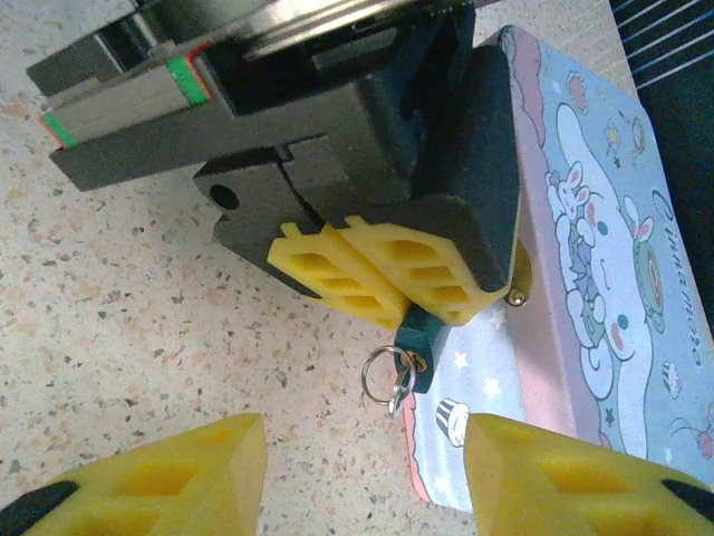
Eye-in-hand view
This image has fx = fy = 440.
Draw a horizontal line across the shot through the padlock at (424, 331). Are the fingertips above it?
no
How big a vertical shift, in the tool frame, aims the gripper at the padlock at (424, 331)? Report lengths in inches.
up: 0.3 inches
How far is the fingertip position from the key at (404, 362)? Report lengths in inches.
1.3 inches
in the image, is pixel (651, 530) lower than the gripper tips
yes
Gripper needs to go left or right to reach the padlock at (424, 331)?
right
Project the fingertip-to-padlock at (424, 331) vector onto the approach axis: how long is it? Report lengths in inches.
1.1 inches
